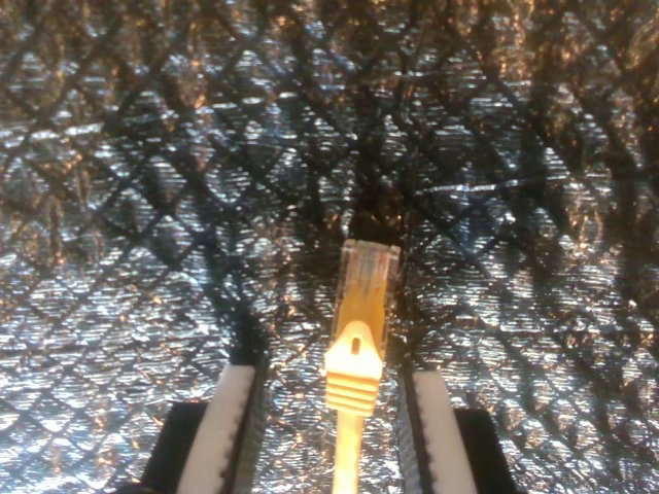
distance camera to pixel (x=431, y=188): 0.124 meters
depth diff pixel (x=46, y=414) - pixel (x=540, y=135): 0.025 meters
distance from camera to pixel (x=132, y=406): 0.145 meters
viewer distance to pixel (x=585, y=313): 0.139 meters
viewer distance to pixel (x=34, y=365): 0.138 meters
pixel (x=605, y=323) camera depth: 0.140 meters
pixel (x=132, y=406) to pixel (x=605, y=323) dist: 0.109 meters
